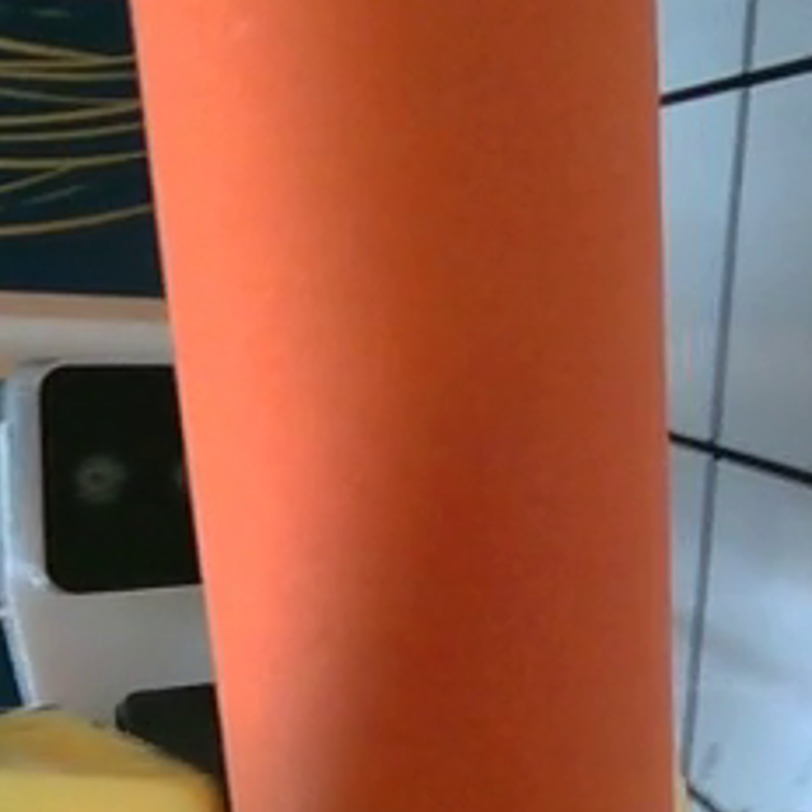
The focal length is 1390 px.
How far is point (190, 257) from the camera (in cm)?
6.2
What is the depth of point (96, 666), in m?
0.25
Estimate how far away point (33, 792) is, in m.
0.17
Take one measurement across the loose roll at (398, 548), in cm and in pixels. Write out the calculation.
Physical size ≈ 2.2 cm
Opposite edges: (199, 554), (665, 541)
Apparent size = √((665 − 199)² + (554 − 541)²) = 466 px
